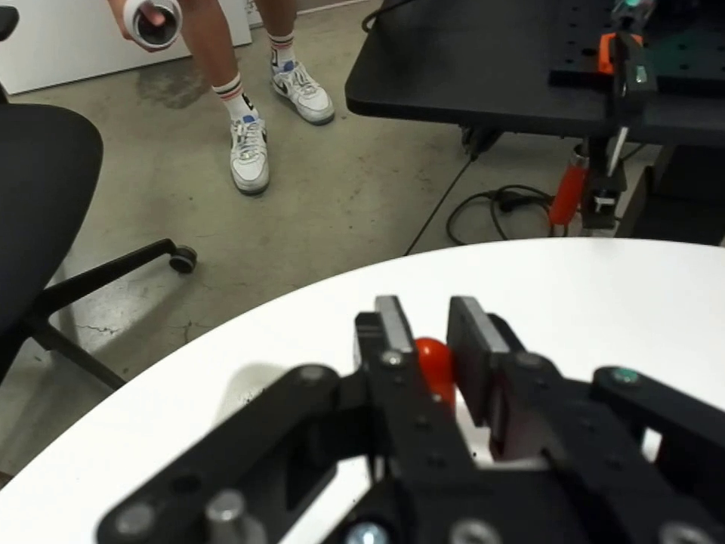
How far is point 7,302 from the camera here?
0.73 m

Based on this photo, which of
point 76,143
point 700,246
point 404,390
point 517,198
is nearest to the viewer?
point 404,390

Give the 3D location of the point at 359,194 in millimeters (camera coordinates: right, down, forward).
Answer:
(-11, -208, 1488)

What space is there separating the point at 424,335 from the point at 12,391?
3.992 feet

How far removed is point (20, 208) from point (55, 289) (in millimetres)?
392

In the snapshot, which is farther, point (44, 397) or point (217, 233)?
point (217, 233)

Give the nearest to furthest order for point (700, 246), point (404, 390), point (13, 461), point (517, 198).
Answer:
1. point (404, 390)
2. point (700, 246)
3. point (13, 461)
4. point (517, 198)

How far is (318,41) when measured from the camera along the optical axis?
6.392 ft

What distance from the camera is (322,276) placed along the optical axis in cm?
134.6

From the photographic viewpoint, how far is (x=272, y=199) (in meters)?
1.50

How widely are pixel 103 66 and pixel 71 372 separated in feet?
3.79

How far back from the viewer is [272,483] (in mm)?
94

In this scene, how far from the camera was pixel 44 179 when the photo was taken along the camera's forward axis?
0.82 m

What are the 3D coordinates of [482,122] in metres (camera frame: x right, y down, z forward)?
(0.093, -0.117, 0.441)

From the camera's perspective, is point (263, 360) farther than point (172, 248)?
No

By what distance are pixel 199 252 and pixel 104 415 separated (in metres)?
1.09

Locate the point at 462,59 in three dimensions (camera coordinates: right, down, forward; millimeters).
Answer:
(83, -179, 474)

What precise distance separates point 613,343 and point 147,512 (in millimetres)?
353

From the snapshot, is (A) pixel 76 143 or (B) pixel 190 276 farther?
(B) pixel 190 276

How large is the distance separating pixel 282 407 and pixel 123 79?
2.16m

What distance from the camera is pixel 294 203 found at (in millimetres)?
1487

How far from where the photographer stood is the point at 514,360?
0.431 ft

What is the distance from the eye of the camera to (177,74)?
6.325 feet
